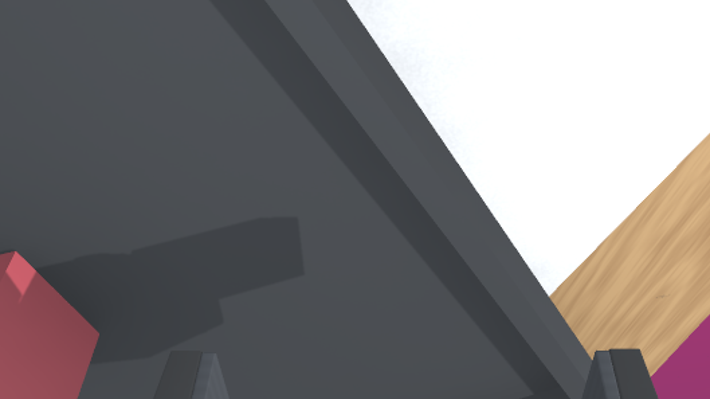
Is the gripper's aim off the tray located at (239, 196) by no more than 2.3 cm? Answer yes or no.
=> No
Left/right offset of pixel (105, 255) with respect to the end effector in cm? No need to be exact. Positive means left.
=> 7
How should I move, left or right, to get my gripper in line with pixel (196, 196)?
=> left
Along the approach vector, what's the offset from the TCP to the tray in cm? No need to be exact.
=> 5
how far is pixel (105, 255) in front of gripper along the direction its pointing
Give it in cm. No need to be exact.
=> 5
Pixel (474, 160) left of the gripper? Answer yes or no.
=> No
Suppose you drive the end effector forward by 3 cm. Would you still come up short of pixel (474, 160)? Answer yes or no.
=> Yes
